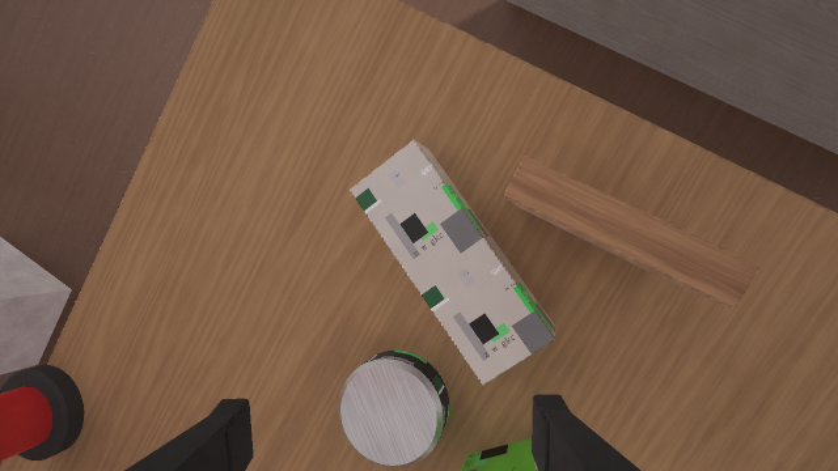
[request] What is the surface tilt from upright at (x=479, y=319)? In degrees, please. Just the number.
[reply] 90
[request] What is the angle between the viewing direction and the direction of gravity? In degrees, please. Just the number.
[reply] 14
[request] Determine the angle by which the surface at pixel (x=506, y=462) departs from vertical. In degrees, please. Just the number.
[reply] 0
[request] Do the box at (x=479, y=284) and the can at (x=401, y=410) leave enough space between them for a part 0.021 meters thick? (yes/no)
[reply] Yes.
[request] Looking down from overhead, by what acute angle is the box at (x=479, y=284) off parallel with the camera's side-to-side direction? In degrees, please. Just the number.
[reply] 54
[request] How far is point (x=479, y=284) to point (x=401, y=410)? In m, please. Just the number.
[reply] 0.118
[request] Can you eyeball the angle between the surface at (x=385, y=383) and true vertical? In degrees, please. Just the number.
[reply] 90
